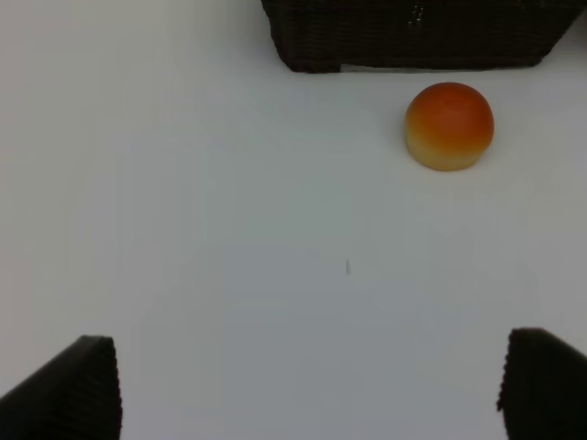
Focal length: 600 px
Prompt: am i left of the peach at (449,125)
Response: Yep

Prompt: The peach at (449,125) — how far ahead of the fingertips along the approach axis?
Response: 0.327 meters

